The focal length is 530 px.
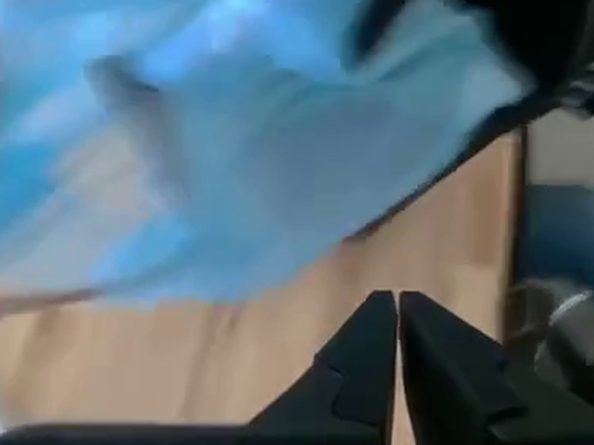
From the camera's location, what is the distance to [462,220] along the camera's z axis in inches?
20.47

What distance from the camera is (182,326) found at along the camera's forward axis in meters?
0.452

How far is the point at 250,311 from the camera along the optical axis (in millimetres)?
464

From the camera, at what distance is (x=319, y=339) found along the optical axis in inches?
18.31

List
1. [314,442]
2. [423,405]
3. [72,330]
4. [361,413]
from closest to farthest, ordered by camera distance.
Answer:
[314,442]
[361,413]
[423,405]
[72,330]

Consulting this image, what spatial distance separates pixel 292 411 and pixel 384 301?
0.043 m

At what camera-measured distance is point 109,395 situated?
1.402 ft

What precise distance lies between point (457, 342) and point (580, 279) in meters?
0.674

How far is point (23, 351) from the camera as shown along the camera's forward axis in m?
0.428

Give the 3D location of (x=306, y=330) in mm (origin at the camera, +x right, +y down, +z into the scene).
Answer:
(10, 96, 465)

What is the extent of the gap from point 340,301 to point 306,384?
1.371 ft

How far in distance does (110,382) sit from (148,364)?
0.030 m

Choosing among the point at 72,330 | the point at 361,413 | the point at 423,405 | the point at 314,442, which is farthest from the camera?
the point at 72,330

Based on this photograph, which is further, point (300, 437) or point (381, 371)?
point (381, 371)

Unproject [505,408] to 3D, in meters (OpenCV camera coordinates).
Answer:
(0.024, 0.021, 0.057)

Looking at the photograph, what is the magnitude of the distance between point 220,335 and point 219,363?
2.3cm

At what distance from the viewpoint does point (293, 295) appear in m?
0.474

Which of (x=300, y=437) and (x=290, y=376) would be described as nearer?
(x=300, y=437)

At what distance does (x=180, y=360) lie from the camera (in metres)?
0.444

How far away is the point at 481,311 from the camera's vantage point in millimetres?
495

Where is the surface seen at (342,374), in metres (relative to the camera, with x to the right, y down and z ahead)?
(0.006, 0.020, 0.068)

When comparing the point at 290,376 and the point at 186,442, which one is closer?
the point at 186,442

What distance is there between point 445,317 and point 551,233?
648 mm
